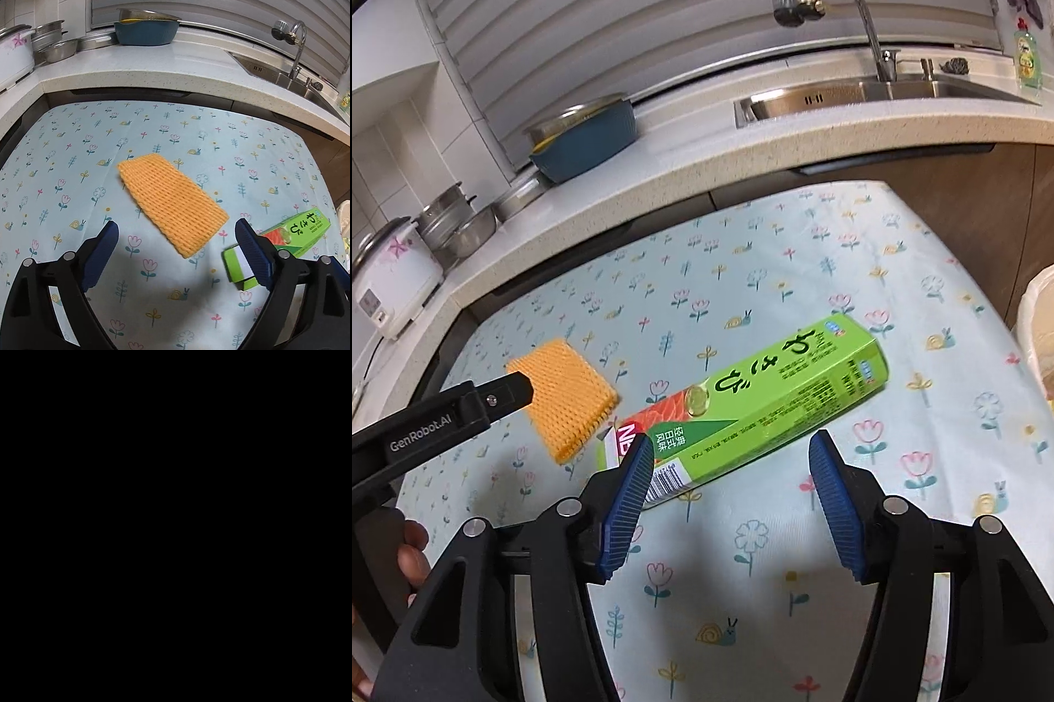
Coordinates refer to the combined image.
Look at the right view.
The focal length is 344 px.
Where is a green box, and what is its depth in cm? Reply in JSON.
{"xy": [757, 396], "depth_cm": 16.4}
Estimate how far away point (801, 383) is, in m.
0.157
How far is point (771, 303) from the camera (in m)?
0.244
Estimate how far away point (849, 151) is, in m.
0.329
